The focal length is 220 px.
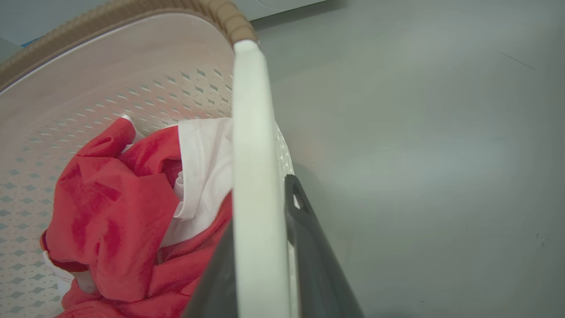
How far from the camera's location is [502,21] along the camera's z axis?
0.26 m
